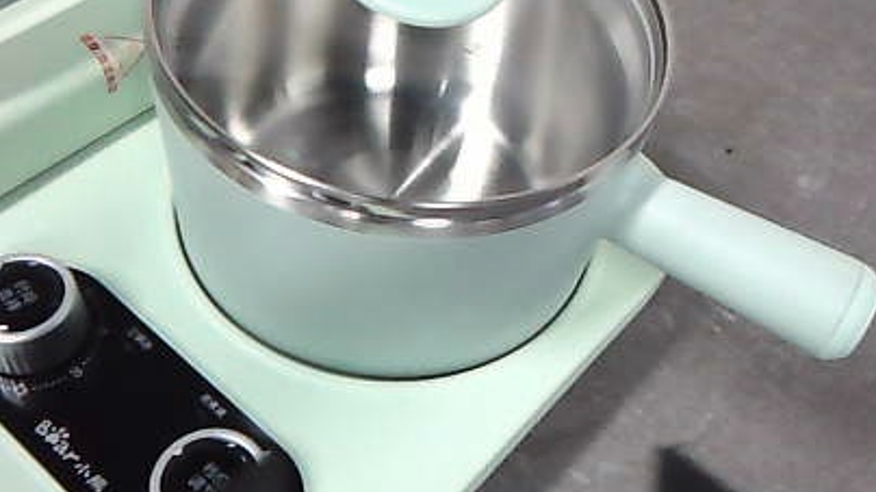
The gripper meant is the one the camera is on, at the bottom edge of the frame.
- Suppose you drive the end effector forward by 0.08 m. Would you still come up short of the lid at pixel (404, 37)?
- Yes.
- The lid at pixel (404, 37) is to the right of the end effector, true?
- No.
